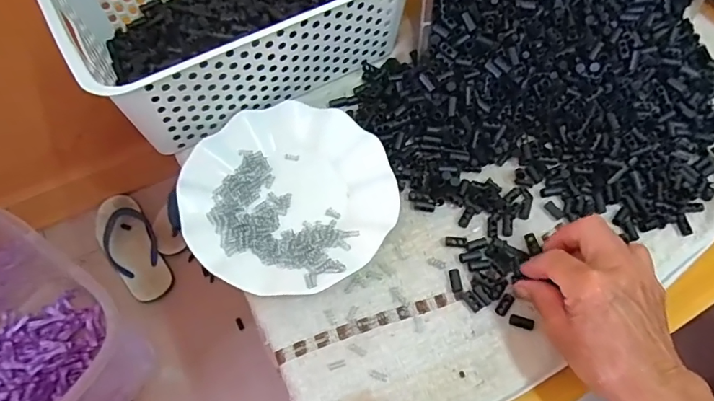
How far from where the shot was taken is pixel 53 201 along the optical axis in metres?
0.87

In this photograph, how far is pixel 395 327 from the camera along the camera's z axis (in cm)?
38.2

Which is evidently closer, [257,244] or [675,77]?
[257,244]

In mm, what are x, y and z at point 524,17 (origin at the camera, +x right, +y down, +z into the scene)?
(161, -176, 452)

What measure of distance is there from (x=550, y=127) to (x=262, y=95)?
0.28 m

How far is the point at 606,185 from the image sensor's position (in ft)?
1.43

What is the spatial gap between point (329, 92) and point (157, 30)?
180 mm

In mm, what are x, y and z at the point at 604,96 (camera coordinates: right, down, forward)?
(234, -99, 446)

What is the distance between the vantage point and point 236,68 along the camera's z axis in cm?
39.3

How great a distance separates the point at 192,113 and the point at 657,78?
0.44 meters

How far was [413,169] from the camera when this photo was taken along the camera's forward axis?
0.44m

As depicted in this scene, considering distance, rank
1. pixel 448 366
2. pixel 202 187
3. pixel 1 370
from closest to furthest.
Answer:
pixel 448 366 → pixel 202 187 → pixel 1 370

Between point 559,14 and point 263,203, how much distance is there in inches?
13.10

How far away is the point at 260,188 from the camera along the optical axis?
1.410ft

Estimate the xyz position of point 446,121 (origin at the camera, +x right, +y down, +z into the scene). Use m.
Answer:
(0.085, -0.074, 0.442)

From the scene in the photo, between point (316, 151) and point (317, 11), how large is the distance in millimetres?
124

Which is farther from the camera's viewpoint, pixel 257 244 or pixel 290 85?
pixel 290 85

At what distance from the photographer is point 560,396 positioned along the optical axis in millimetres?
366

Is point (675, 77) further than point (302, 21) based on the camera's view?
Yes

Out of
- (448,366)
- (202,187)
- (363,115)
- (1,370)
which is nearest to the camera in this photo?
(448,366)

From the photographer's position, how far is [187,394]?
2.711ft

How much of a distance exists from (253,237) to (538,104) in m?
0.30

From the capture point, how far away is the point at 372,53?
1.591ft
